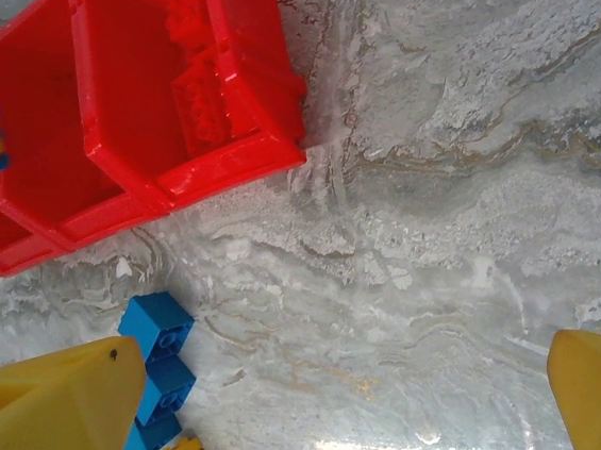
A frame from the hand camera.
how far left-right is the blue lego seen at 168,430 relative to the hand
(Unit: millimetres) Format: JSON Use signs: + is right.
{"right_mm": -131}

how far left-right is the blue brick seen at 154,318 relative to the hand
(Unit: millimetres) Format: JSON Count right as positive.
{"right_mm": -136}

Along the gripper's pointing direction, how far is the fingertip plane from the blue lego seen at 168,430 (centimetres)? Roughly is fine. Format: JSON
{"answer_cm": 14}

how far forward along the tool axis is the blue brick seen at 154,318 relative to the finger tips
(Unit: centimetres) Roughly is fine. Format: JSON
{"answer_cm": 16}

